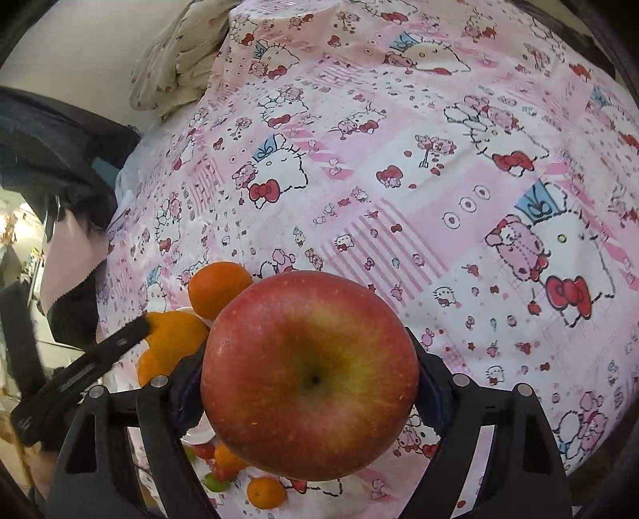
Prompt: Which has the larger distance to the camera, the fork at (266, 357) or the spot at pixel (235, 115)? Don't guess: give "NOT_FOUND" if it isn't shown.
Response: NOT_FOUND

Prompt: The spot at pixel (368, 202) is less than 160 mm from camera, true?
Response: no

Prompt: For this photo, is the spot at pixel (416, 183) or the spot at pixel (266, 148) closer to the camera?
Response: spot at pixel (416, 183)

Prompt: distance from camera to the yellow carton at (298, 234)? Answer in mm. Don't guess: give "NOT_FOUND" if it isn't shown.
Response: NOT_FOUND

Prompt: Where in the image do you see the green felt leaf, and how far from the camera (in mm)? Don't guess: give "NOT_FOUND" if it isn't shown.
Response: NOT_FOUND

